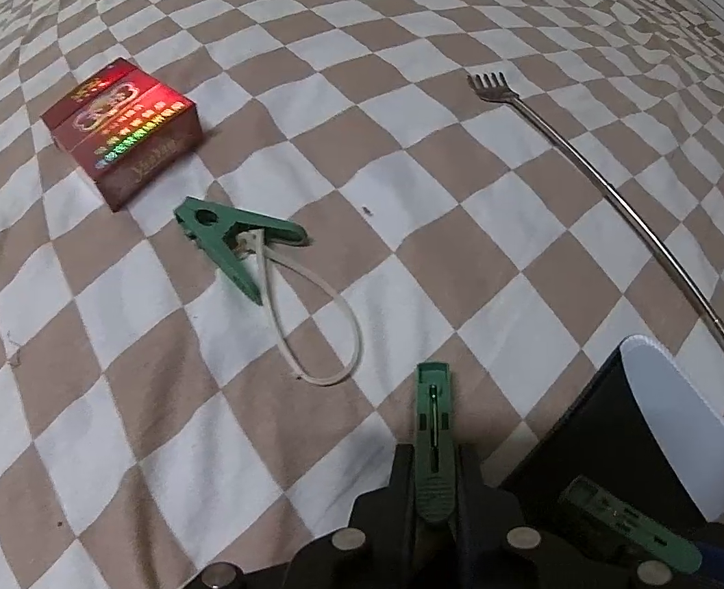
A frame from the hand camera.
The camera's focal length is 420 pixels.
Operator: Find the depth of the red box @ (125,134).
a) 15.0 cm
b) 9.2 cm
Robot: a) 15.0 cm
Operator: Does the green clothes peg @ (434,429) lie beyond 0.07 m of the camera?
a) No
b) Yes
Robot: b) Yes
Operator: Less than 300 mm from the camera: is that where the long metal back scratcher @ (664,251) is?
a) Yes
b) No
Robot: a) Yes
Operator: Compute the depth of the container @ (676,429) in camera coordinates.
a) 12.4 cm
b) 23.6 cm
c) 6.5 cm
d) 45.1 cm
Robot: a) 12.4 cm
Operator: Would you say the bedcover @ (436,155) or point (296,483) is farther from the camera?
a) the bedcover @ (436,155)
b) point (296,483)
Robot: a) the bedcover @ (436,155)
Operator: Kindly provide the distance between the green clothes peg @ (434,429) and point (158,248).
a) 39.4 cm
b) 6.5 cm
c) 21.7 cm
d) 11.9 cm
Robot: d) 11.9 cm
